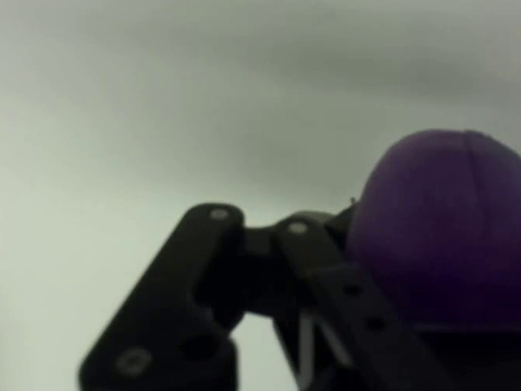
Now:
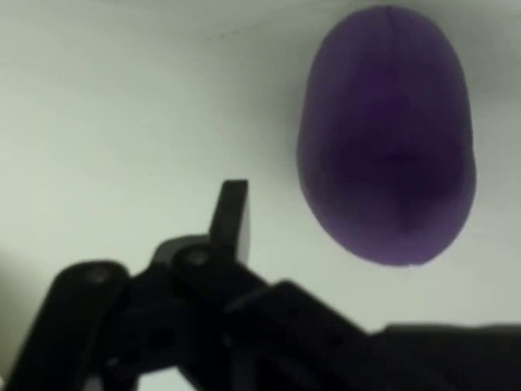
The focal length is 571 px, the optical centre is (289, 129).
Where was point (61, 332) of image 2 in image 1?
on the gripper
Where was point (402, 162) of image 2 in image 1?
moved
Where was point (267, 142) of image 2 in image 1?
[143, 76]
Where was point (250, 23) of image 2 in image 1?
out of view
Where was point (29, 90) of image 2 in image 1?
out of view
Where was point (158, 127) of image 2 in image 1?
[32, 64]
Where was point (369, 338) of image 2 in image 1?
on the gripper
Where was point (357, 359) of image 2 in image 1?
on the gripper
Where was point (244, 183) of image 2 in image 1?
on the gripper
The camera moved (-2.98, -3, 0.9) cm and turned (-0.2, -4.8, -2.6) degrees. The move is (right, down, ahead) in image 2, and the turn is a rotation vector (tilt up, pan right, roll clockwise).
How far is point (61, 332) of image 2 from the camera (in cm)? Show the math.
Same point in image 1: it moves with the camera, so can't triangulate
Depth ≈ 9.3 cm
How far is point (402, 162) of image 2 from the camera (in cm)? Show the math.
Same point in image 1: it moved, so can't triangulate
Depth ≈ 15.3 cm
